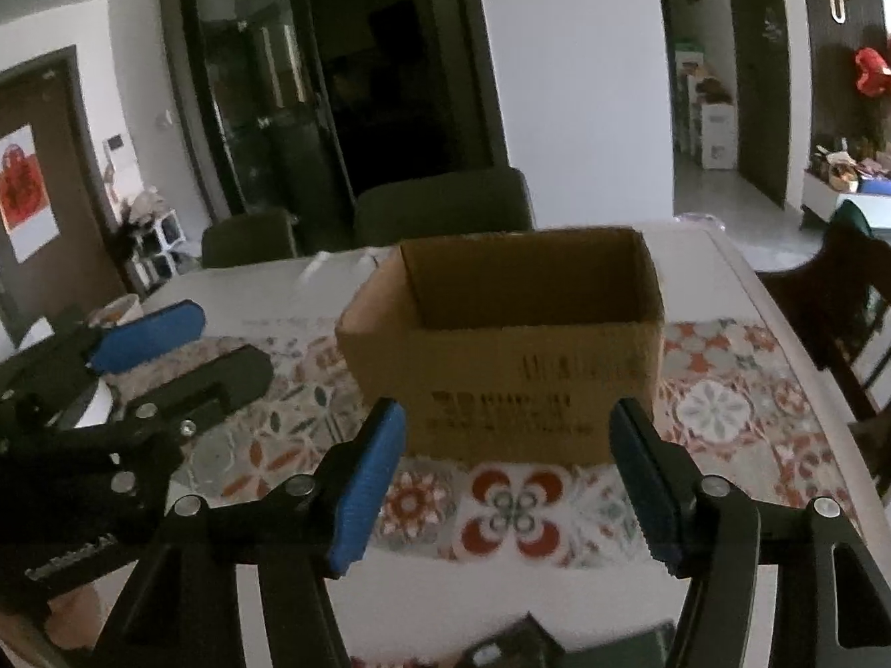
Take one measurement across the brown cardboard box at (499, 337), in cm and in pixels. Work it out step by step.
Physical span ≈ 20.2 cm
Edge pixels: (495, 235), (506, 461)
Span in pixels = √((506 − 495)² + (461 − 235)²) = 226 px
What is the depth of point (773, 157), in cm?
238.0
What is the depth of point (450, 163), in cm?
161.8
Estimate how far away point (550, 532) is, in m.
0.276
